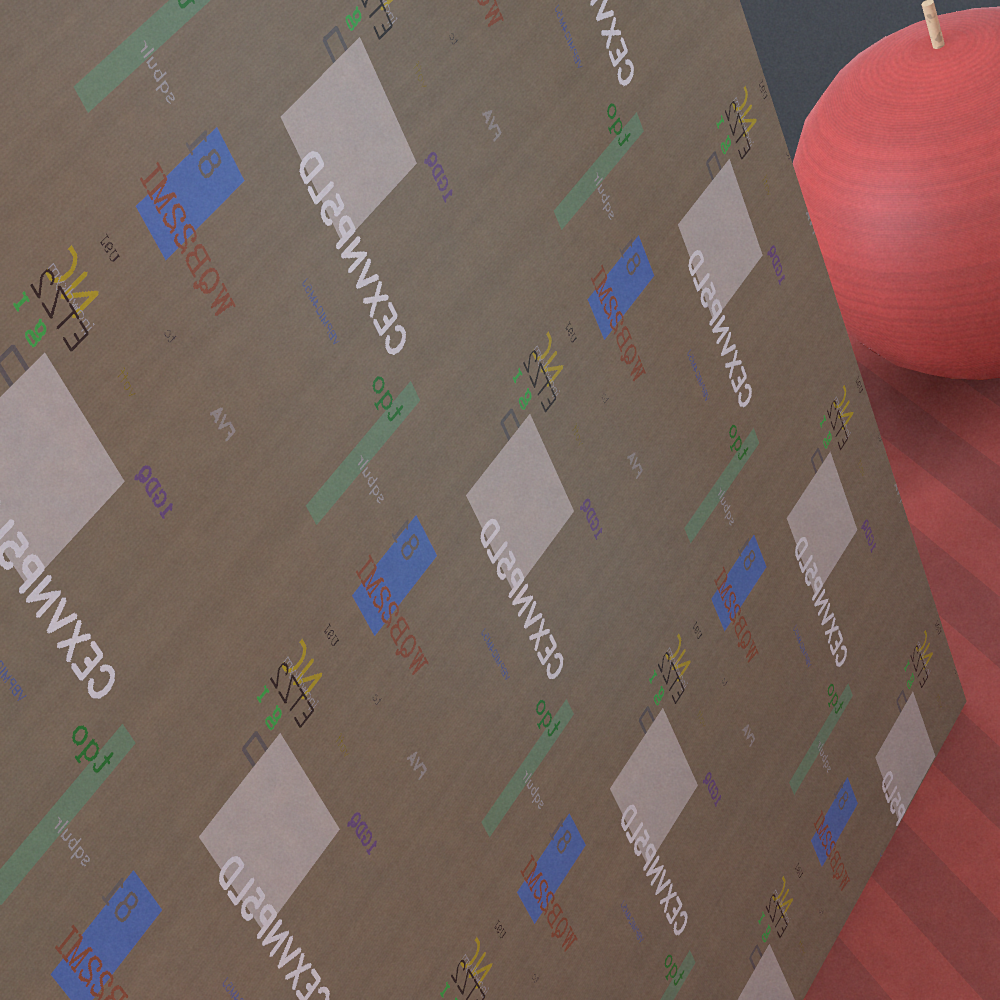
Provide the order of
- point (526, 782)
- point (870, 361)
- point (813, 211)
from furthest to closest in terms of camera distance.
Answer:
1. point (870, 361)
2. point (813, 211)
3. point (526, 782)

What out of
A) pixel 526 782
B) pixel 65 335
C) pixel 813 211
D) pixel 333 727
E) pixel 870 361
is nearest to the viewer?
pixel 65 335

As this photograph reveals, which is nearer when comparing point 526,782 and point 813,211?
point 526,782

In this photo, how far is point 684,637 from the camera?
31.4cm

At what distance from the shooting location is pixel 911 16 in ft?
7.498

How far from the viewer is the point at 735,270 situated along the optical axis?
0.314 meters

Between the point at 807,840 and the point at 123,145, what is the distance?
0.620ft

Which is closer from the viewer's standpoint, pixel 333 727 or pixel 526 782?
pixel 333 727

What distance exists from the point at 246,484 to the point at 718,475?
101 millimetres

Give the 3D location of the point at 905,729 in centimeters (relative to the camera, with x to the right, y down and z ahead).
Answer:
(7.4, 4.2, 37.7)

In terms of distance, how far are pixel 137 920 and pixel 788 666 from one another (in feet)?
0.463

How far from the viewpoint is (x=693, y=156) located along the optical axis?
301 mm

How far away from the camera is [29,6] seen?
20.6cm

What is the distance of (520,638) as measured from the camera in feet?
0.925

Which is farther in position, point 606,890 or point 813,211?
point 813,211

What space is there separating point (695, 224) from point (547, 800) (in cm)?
8.6

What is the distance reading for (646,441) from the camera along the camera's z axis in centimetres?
30.0

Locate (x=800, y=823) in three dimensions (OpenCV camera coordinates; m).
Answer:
(0.051, 0.055, 0.350)

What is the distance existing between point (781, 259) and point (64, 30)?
14.5cm

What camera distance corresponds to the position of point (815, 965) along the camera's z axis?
0.360 m

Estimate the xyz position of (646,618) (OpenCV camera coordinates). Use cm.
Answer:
(2.2, 1.7, 30.6)

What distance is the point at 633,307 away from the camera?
0.964 ft

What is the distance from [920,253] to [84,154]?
0.246 meters
